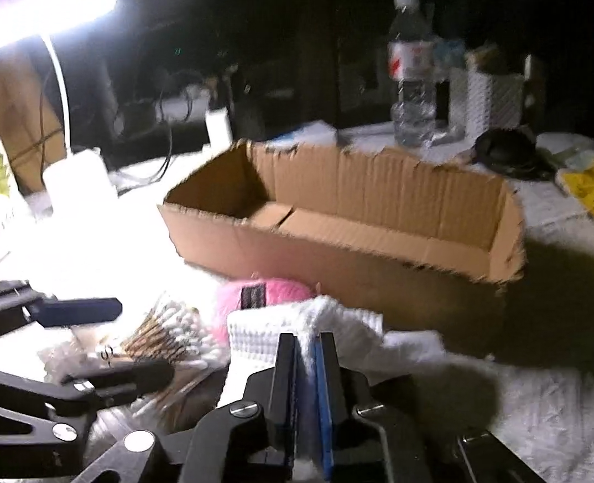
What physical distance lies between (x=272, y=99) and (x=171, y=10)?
24.1 centimetres

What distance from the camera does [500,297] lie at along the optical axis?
0.145 meters

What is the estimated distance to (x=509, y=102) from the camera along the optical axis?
1.347 ft

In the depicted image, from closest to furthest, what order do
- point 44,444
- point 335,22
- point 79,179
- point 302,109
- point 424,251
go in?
1. point 44,444
2. point 424,251
3. point 79,179
4. point 335,22
5. point 302,109

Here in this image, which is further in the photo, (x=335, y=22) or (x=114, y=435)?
(x=335, y=22)

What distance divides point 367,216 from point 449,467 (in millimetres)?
258

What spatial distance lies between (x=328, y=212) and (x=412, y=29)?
282 mm

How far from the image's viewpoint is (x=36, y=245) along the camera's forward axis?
0.347 metres

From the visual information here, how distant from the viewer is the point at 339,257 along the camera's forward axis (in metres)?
0.184

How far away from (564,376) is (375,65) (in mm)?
545

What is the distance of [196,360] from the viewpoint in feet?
0.541

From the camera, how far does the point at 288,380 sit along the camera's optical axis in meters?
0.093

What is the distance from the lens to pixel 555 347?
0.567 ft

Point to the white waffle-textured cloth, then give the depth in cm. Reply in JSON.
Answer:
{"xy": [337, 320], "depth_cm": 14.8}

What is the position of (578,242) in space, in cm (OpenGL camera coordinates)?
(27.7, 0.2, -25.0)

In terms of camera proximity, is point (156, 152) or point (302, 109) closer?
point (156, 152)

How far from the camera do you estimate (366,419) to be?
7.3 cm

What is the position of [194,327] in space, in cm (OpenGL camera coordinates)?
(-5.7, -4.8, -18.0)

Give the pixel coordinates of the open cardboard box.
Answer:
(364, 245)
